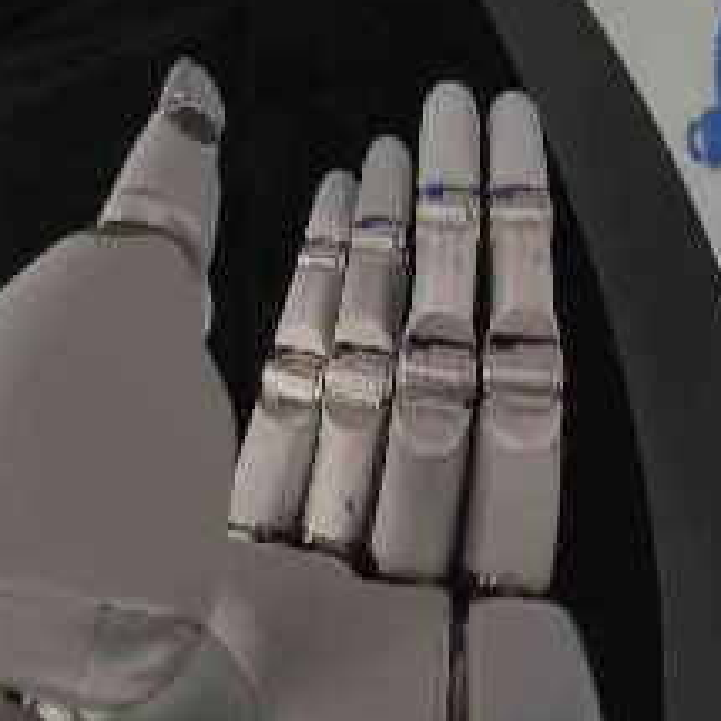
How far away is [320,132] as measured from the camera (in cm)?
80.0

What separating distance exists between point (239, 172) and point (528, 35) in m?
0.568

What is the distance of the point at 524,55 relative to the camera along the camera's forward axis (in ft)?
1.379

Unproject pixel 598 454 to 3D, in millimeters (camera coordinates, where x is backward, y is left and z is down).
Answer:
(-516, -279, 90)

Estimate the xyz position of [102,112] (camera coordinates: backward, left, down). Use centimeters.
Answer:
(-91.2, 60.8, -48.5)

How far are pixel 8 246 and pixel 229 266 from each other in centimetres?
63.4

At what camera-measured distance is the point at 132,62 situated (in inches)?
36.88

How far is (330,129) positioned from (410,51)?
0.682 ft

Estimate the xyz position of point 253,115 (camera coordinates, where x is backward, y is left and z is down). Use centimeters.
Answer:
(-83.3, 19.8, -38.7)

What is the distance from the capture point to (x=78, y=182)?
87.2 centimetres

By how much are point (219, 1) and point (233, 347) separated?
28.43 inches

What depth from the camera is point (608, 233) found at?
342 millimetres

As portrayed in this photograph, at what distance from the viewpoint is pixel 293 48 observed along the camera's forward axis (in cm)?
85.7

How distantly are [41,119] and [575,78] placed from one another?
1.253 m

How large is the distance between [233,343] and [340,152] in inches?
12.97

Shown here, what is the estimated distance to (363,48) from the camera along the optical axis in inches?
32.70

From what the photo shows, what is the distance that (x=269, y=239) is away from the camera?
760 millimetres

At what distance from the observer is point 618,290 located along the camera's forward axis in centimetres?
34.1
